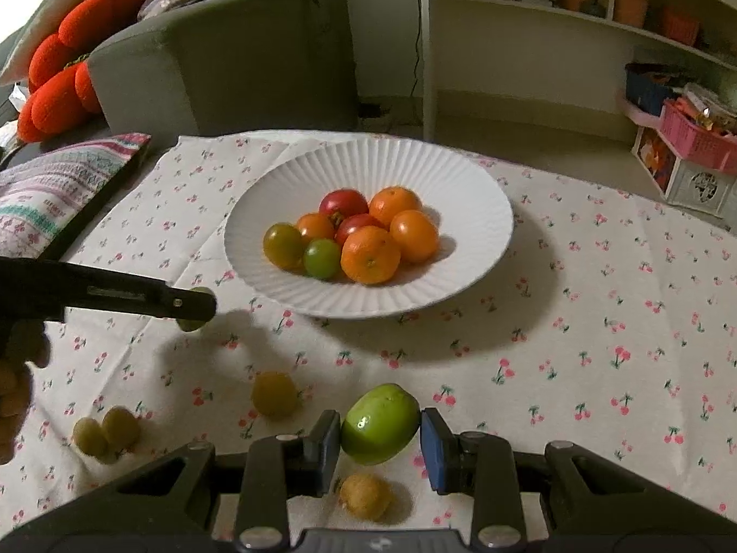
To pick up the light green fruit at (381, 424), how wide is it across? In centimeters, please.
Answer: 3.1 cm
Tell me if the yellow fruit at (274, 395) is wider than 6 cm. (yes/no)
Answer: no
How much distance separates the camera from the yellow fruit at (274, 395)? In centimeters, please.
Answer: 21.9 cm
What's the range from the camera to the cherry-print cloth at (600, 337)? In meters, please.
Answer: 0.251 m
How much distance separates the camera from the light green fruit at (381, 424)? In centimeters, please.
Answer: 13.2 cm
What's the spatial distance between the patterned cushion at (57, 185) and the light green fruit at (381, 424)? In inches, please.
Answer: 20.1 in
